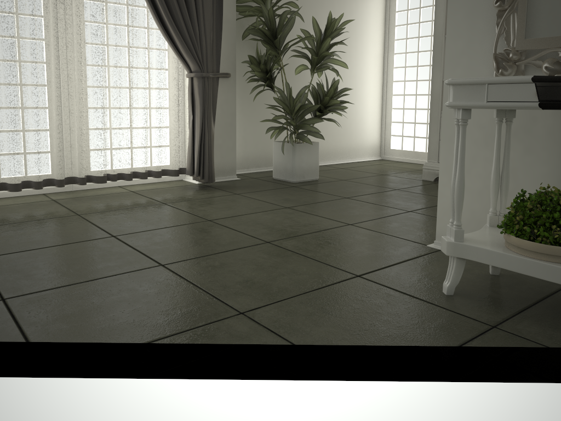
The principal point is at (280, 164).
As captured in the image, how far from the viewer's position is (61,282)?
191 centimetres

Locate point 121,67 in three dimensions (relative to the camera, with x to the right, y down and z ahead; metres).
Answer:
(-1.22, -0.75, 3.72)

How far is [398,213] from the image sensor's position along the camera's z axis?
3.18 meters

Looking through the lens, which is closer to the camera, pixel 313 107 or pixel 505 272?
pixel 505 272

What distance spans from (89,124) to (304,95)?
1.84 m

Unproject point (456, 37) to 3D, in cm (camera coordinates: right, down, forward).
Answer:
(83, -60, 227)

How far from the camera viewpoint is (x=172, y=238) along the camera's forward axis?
2550 millimetres

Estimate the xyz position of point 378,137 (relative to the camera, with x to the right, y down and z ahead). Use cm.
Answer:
(127, -35, 624)

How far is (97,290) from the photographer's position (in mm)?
1831

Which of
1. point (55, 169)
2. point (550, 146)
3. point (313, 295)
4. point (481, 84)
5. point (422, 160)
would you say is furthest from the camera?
point (422, 160)

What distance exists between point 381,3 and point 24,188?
456cm

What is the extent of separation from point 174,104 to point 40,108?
999 mm

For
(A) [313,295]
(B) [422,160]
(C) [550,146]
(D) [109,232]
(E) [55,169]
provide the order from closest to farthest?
(A) [313,295]
(C) [550,146]
(D) [109,232]
(E) [55,169]
(B) [422,160]

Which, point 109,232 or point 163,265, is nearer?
point 163,265

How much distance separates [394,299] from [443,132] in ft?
3.12

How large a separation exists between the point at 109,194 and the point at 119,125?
21.2 inches

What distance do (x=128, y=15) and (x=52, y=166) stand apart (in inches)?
49.3

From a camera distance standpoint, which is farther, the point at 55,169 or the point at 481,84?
the point at 55,169

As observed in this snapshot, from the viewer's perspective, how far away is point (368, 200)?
3583 millimetres

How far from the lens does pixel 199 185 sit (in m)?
4.20

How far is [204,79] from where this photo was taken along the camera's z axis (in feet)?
12.6

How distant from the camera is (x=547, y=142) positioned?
6.53 ft

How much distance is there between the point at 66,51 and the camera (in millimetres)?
3478
